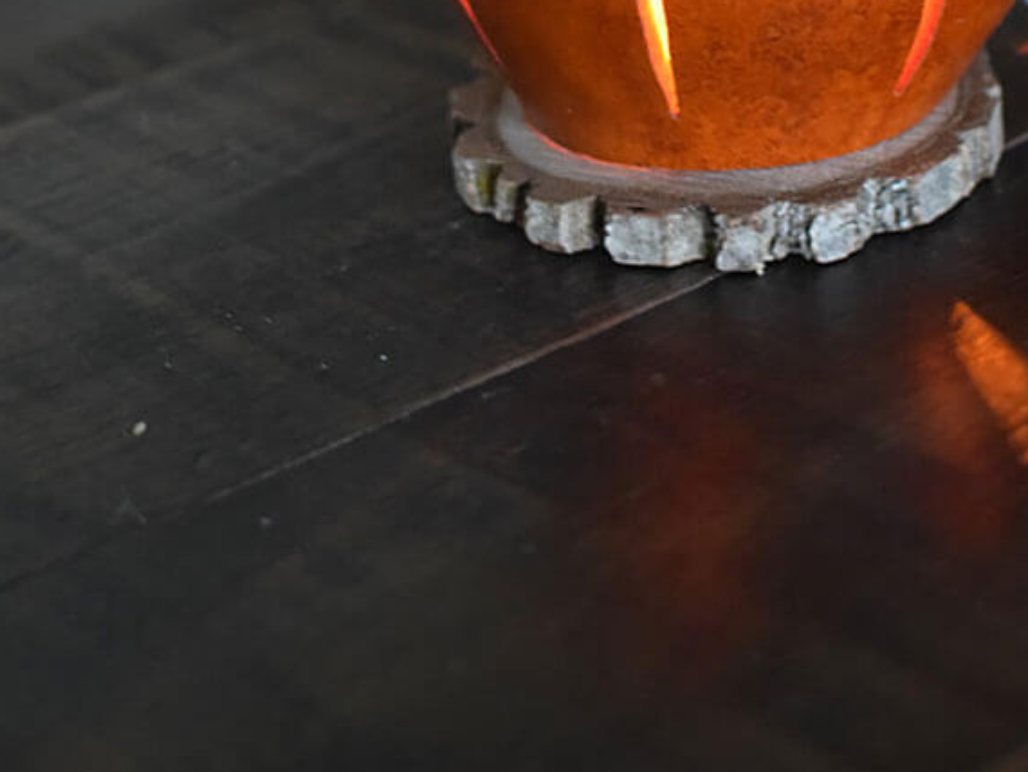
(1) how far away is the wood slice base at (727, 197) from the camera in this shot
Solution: About 0.638 meters from the camera.
